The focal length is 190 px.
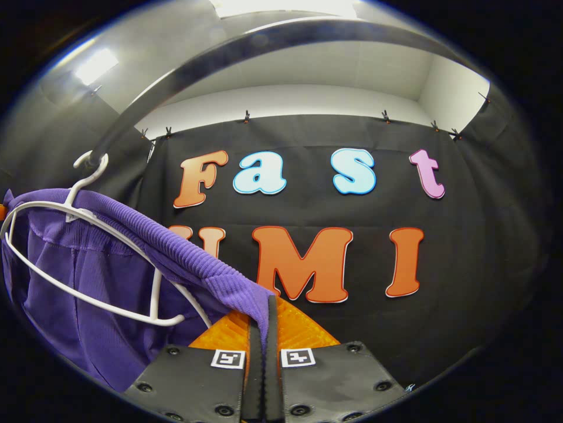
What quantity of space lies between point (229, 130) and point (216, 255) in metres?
0.811

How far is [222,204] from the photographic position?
78.8cm

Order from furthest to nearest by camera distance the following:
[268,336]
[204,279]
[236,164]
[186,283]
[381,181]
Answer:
[236,164]
[381,181]
[186,283]
[204,279]
[268,336]

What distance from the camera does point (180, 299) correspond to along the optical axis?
0.477 feet

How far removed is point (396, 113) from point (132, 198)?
2.903 meters

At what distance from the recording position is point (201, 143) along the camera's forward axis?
39.41 inches

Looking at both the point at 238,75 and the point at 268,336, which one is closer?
the point at 268,336

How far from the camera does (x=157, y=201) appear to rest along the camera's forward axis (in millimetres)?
891

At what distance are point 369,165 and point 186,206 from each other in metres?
0.883

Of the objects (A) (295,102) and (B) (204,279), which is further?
(A) (295,102)

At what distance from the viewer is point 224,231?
0.731m

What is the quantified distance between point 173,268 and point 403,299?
0.785 meters

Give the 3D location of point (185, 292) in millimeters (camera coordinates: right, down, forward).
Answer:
(-81, 80, 133)

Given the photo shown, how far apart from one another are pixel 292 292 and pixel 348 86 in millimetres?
2971

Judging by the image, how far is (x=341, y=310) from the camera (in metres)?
0.577

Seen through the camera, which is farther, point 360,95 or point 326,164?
point 360,95

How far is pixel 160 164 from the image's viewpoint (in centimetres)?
98.9

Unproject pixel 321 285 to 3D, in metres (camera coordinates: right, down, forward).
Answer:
(0.148, 0.296, 0.615)

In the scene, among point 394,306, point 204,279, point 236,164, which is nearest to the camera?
point 204,279

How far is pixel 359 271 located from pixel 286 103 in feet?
6.978

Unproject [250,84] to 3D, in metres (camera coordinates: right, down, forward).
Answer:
(-0.367, -2.025, 2.045)

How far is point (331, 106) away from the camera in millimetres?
1854

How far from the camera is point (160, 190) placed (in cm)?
91.7
